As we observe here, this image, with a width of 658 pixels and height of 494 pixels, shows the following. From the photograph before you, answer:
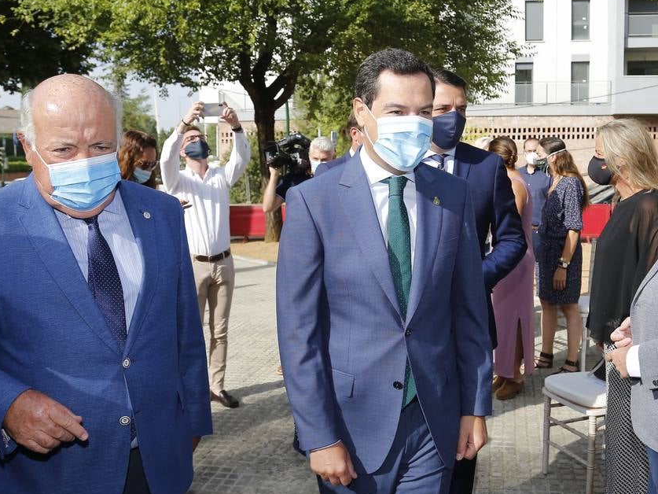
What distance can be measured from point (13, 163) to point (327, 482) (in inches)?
2549

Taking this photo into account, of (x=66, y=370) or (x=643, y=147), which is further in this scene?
(x=643, y=147)

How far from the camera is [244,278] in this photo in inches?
539

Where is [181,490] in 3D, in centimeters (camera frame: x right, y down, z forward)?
(-44, 73, 231)

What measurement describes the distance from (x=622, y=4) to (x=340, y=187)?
36.7 meters

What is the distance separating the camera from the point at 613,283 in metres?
3.72

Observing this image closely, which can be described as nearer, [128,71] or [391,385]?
[391,385]

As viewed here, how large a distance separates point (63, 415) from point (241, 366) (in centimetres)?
555

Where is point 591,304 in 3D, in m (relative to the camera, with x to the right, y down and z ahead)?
(1.37, 0.30, 3.89)

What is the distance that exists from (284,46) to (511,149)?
38.0 ft

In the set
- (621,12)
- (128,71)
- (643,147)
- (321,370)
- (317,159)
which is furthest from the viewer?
(621,12)

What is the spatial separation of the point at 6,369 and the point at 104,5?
1518 centimetres

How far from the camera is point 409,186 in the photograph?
2.53 m

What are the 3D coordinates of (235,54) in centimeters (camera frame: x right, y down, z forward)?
(-212, -440, 1765)

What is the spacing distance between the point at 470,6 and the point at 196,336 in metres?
18.1

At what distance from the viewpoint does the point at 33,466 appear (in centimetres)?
214

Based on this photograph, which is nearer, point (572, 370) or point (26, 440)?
point (26, 440)

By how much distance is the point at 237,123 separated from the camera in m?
4.93

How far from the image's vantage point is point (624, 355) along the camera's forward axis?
2598 millimetres

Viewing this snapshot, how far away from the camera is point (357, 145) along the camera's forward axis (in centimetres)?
379

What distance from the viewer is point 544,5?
118ft

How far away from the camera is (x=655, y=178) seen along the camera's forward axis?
3806mm

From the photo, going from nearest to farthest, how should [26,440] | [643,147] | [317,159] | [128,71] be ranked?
[26,440]
[643,147]
[317,159]
[128,71]
